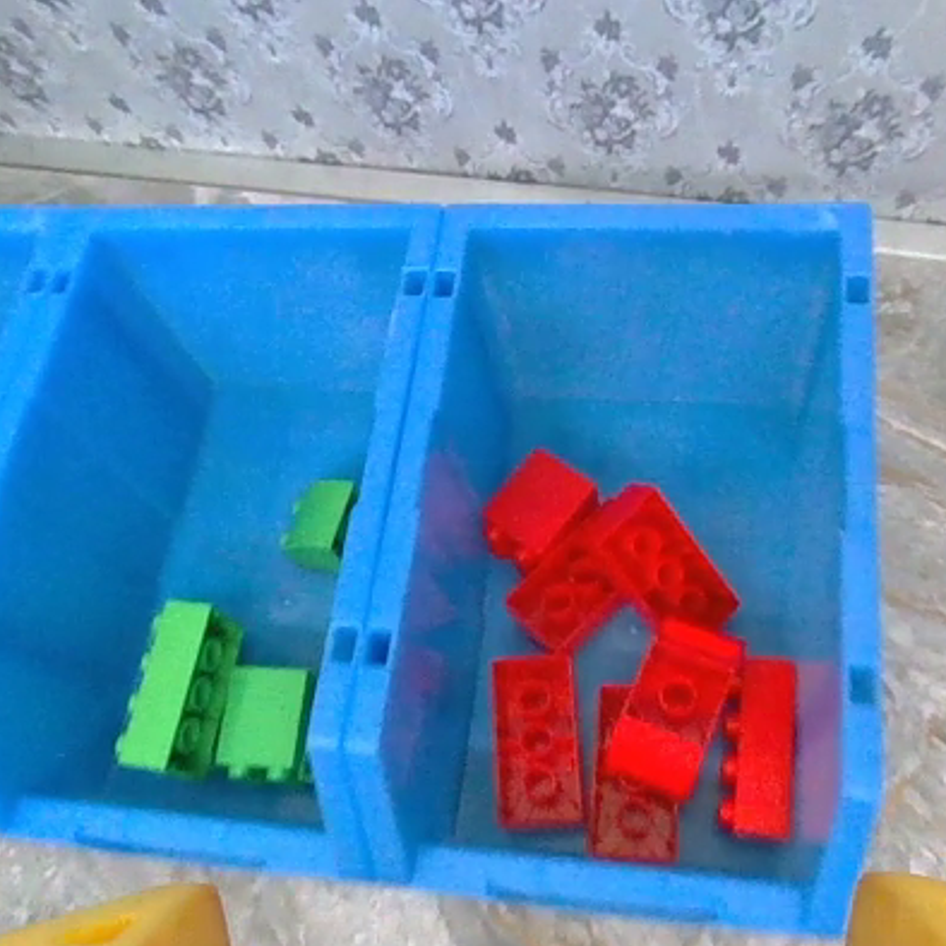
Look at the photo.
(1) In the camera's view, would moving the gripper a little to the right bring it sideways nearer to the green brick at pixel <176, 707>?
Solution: No.
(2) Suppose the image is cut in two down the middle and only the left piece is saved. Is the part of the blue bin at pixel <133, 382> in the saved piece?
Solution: Yes.
